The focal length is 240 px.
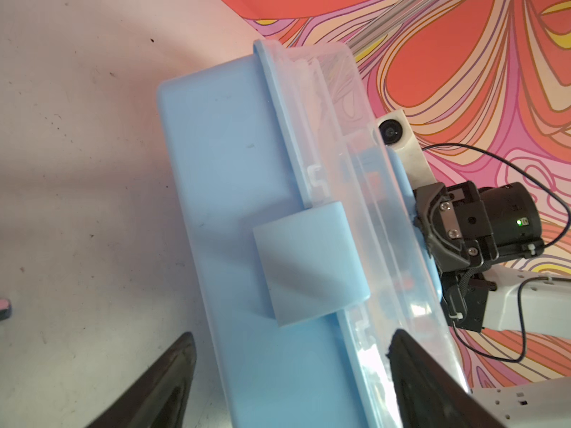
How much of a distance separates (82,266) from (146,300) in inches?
1.79

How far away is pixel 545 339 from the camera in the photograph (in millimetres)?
533

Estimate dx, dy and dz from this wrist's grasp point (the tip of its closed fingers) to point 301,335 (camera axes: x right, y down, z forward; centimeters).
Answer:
(0.6, 0.5, 2.1)

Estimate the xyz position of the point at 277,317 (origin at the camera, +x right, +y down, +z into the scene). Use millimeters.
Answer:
(-3, 45, 112)

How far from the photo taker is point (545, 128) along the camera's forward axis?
49.5 centimetres

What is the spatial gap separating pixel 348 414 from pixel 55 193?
0.684 ft

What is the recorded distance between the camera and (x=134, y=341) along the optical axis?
6.58 inches

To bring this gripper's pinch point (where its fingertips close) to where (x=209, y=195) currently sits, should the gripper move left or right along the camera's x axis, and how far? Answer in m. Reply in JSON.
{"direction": "left", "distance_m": 0.040}

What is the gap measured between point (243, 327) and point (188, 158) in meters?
0.084

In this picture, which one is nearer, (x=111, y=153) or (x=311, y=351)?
(x=311, y=351)

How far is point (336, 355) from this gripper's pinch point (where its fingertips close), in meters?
0.033

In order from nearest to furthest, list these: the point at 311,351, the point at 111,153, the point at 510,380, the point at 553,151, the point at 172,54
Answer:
the point at 311,351
the point at 111,153
the point at 172,54
the point at 553,151
the point at 510,380

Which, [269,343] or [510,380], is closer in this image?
[269,343]

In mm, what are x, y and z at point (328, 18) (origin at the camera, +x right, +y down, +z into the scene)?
(105, -449, 579)

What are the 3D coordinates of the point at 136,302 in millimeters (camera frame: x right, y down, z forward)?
(-106, 59, 175)

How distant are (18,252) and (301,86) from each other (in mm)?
180

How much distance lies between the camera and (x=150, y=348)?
0.570 ft

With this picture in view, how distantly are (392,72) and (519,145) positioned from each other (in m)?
0.341

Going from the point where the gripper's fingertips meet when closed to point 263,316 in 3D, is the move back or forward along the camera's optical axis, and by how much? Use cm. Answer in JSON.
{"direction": "forward", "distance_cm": 2.3}

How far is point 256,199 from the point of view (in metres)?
0.121

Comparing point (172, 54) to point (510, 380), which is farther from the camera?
point (510, 380)

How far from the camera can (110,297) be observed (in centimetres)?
16.4

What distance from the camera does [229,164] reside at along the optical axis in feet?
0.404

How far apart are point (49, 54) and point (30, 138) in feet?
0.225

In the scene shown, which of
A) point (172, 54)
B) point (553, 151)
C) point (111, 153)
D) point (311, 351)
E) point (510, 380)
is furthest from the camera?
point (510, 380)

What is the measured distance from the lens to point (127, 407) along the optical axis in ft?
0.212

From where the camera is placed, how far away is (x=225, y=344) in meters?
0.118
